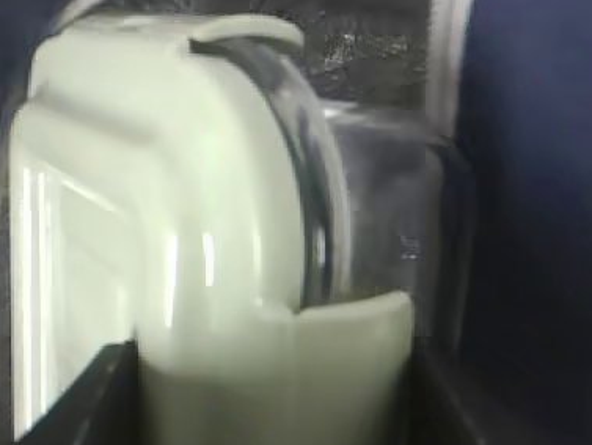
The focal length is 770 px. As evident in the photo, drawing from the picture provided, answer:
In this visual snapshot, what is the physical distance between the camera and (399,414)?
0.106 metres

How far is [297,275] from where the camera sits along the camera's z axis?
0.321 feet

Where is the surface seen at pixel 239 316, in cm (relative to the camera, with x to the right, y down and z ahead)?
(-0.7, 1.2, 9.7)

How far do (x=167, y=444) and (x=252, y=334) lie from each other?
2.1 cm

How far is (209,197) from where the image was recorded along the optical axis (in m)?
0.101

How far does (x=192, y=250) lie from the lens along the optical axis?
101 millimetres

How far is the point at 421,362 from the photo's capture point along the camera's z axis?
10.7 centimetres

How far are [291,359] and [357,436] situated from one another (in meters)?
0.015

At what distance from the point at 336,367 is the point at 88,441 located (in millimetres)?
31

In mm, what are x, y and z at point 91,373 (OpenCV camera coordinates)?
(-28, 20, 103)

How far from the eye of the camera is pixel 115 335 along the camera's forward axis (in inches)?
4.67

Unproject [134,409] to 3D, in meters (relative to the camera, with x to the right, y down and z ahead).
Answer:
(-0.022, 0.025, 0.104)

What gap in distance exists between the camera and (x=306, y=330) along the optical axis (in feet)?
0.313

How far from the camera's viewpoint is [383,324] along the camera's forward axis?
101 mm

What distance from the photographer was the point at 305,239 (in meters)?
0.099

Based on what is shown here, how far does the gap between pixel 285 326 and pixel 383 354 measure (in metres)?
0.015

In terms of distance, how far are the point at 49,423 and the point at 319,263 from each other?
0.038 meters

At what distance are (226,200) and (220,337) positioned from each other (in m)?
0.018
